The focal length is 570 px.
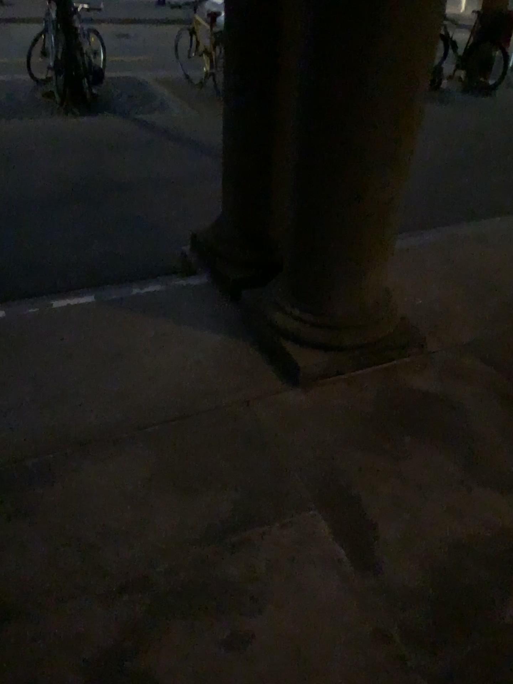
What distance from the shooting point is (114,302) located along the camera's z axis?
256 cm

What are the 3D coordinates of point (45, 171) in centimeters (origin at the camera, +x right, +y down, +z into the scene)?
(-165, -129, 445)

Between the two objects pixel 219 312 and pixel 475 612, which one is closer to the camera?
pixel 475 612

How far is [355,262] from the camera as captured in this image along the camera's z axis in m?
2.03

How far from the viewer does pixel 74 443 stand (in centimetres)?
182

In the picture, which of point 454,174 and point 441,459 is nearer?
point 441,459

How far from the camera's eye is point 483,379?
2.19 m

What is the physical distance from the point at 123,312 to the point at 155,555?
1.23m

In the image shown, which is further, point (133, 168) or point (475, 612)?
point (133, 168)

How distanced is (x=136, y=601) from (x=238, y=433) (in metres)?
0.64

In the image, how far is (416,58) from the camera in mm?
1654

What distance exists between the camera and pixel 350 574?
1.49m

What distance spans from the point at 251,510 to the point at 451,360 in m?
1.11

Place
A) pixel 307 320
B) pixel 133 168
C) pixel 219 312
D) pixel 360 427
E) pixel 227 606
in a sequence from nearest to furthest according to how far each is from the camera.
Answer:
pixel 227 606 < pixel 360 427 < pixel 307 320 < pixel 219 312 < pixel 133 168

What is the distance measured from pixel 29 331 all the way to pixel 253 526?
1.31 metres

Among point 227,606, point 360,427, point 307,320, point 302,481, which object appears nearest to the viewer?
point 227,606

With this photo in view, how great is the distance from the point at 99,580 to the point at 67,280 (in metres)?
1.87

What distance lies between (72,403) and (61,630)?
804 mm

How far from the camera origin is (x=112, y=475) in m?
1.72

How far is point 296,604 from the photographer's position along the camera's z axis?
1.42 m

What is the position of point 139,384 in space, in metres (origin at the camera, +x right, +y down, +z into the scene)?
(-0.43, 0.18, 2.07)

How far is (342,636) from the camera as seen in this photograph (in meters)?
1.36

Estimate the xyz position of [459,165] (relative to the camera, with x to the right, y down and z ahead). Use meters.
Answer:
(1.80, -1.49, 4.99)
